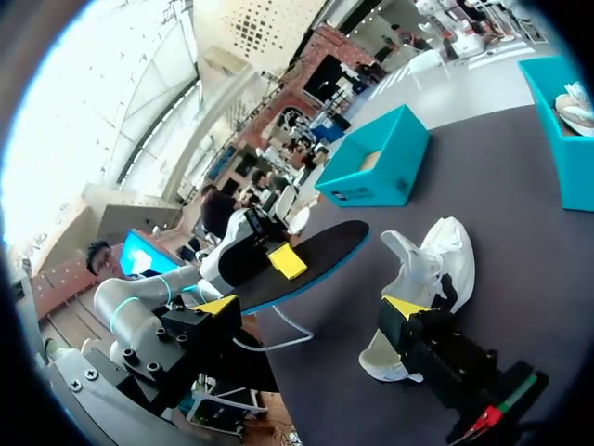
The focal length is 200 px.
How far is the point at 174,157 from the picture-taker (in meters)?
5.567

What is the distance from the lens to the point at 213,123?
568.4 cm

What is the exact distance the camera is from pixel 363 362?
0.197m

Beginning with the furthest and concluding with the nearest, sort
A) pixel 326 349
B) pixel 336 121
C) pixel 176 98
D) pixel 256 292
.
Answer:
pixel 176 98
pixel 336 121
pixel 326 349
pixel 256 292

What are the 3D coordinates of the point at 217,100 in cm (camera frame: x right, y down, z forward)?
(-331.0, -452.8, 528.2)

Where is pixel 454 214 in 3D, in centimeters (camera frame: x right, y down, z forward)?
(29.6, -2.9, 32.5)

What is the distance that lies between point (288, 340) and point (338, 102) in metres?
6.873

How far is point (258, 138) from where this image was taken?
20.134ft

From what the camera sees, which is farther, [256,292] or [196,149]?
[196,149]

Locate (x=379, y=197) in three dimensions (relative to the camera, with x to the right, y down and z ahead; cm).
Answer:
(19.0, -8.6, 51.8)

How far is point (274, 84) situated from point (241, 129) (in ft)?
6.678

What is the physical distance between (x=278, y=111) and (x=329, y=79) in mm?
2159

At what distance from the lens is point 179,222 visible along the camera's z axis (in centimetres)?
617.4

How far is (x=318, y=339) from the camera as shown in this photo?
18.02 inches

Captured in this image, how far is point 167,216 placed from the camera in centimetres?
585.5

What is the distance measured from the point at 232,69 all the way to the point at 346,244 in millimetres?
8049

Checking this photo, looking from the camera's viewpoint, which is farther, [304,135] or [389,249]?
[304,135]

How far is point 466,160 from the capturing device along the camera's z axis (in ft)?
1.123

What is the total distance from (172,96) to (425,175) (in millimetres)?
8180

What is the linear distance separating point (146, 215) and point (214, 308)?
7.897 m

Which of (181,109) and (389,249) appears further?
(181,109)

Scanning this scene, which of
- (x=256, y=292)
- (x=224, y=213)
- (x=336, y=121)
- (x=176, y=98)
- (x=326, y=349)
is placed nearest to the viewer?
(x=256, y=292)

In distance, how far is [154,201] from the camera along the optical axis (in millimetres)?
5576
